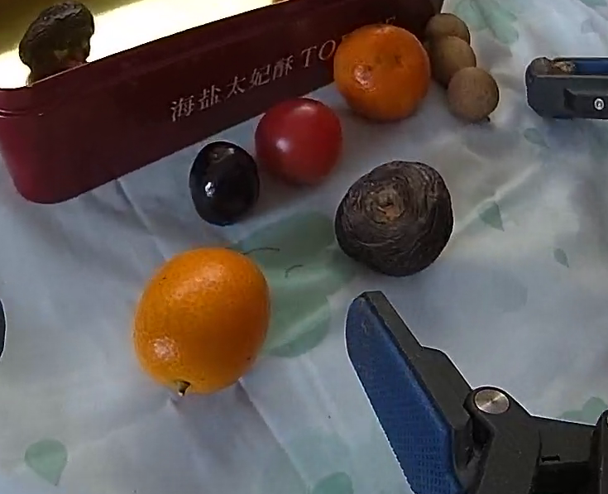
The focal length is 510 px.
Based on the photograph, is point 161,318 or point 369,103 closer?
point 161,318

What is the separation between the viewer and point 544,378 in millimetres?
158

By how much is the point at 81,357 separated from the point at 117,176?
7.0cm

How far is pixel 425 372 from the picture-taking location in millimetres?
91

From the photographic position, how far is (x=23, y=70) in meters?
0.20

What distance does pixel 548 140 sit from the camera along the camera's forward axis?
0.23 meters

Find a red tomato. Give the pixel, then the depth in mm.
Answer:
[297,141], 169 mm

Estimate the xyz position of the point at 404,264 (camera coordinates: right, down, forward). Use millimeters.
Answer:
(32, 6, 158)

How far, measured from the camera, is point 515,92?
0.24 m

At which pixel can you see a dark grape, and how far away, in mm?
(224, 182), 159 mm

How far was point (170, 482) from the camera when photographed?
12.3 cm

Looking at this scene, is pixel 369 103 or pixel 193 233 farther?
pixel 369 103

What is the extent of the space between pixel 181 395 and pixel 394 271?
74 millimetres

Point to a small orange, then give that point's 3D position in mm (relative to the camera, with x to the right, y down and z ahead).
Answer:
[202, 319], at (-24, 18, 121)

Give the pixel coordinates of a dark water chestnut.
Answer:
(57, 40)

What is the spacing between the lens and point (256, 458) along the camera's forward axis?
132mm

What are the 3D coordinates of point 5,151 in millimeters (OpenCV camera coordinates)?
(-96, -29, 142)

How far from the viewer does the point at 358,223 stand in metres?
0.16

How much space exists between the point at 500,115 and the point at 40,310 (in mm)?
213

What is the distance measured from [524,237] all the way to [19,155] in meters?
0.19

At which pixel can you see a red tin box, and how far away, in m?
[88, 126], 0.147 m

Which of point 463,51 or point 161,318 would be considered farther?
point 463,51
